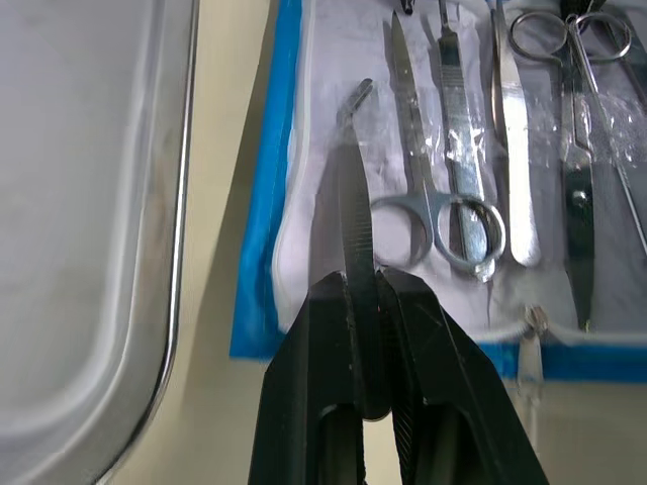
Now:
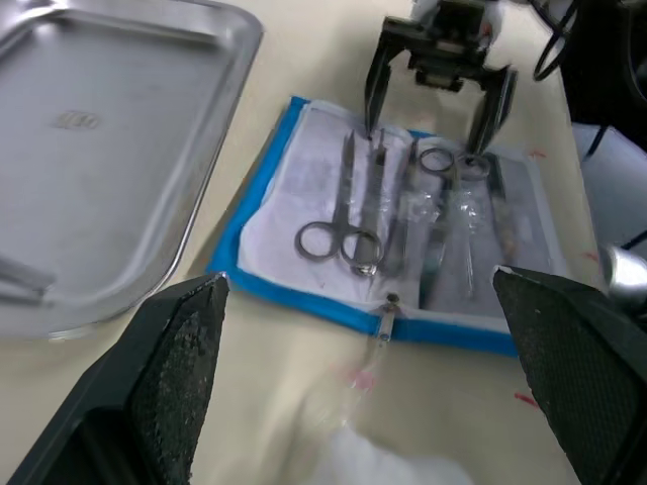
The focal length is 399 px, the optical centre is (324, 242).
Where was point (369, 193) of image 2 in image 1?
[449, 123]
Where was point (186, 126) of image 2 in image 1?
[128, 63]
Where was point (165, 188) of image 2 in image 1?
[125, 188]
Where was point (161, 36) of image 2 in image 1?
out of view
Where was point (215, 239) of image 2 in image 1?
[229, 263]
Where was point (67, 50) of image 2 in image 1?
out of view
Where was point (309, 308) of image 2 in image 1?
hidden
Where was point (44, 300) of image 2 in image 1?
out of view
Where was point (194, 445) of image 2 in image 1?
on the gripper
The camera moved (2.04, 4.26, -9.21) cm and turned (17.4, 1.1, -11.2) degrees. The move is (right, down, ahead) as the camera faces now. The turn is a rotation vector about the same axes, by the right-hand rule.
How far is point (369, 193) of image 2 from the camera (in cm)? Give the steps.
Match in image 1: (449, 123)
Lens distortion: small
Corrected for the turn = (449, 123) rotated by (-17.4, -1.1, 11.2) degrees = (445, 272)
Disparity in y = 272 - 193 = 79 px
Pixels from centre = 272 - 242 = 30 px
Depth = (focal length × move down - pixels from centre × move ahead) / disparity = (399 × 4.26 - 30 × (-9.21)) / 79 = (1699.74 - (-276.3)) / 79 = 1976.04 / 79 = 25.0 cm
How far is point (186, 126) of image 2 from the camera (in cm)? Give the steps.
Match in image 1: (128, 63)
Lens distortion: small
Corrected for the turn = (128, 63) rotated by (-17.4, -1.1, 11.2) degrees = (161, 162)
Disparity in y = 162 - 126 = 36 px
Pixels from centre = 162 - 242 = -80 px
Depth = (focal length × move down - pixels from centre × move ahead) / disparity = (399 × 4.26 - (-80) × (-9.21)) / 36 = (1699.74 - 736.8) / 36 = 962.94 / 36 = 26.7 cm
